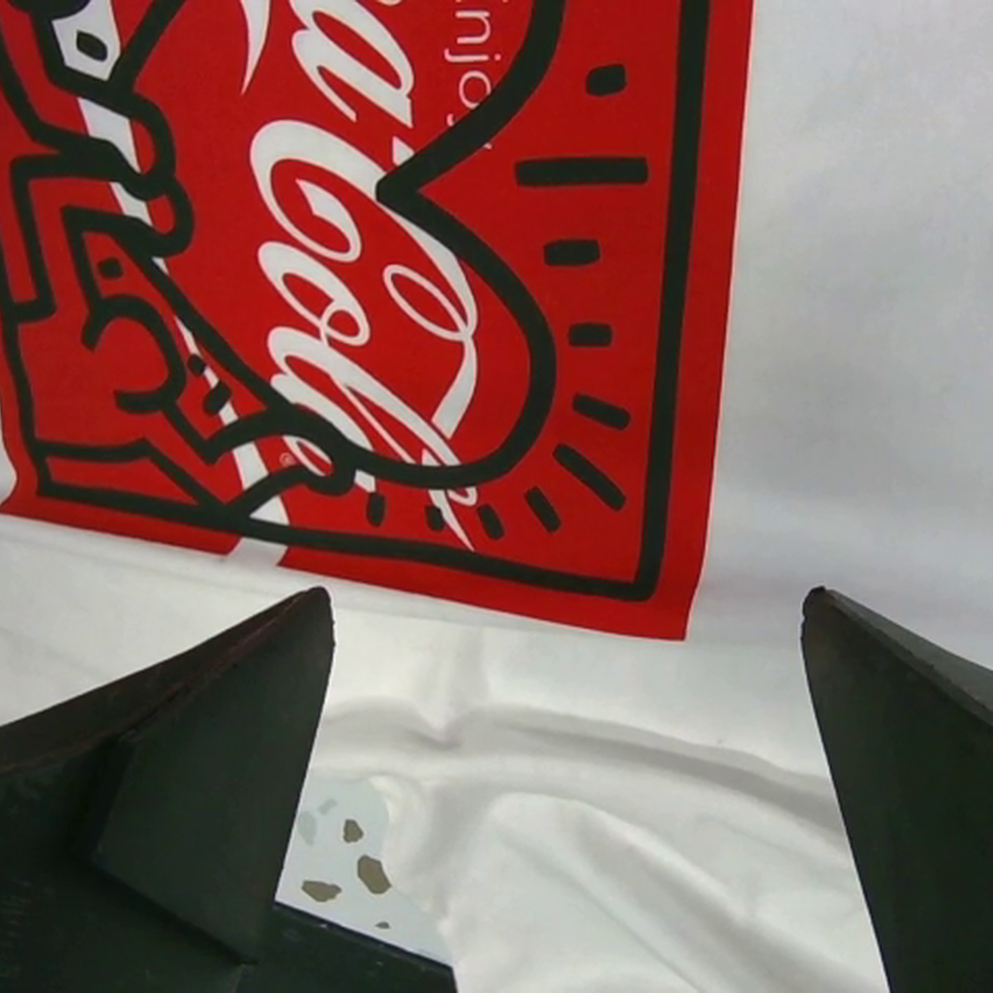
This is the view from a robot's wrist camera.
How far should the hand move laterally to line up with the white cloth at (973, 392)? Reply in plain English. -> 0.098 m right or so.
